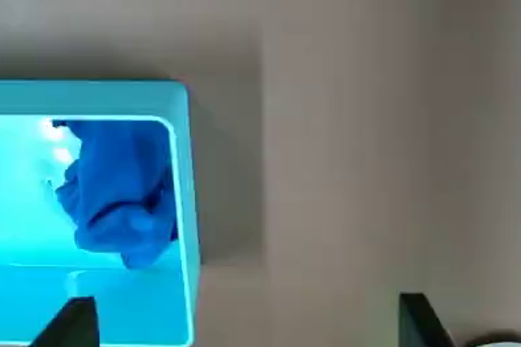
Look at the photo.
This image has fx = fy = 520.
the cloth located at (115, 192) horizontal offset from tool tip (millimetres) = left: 140
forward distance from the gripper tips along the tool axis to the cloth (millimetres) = 297
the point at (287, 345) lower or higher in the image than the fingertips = lower
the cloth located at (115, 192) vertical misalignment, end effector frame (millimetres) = down: 46
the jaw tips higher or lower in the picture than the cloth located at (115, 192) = lower
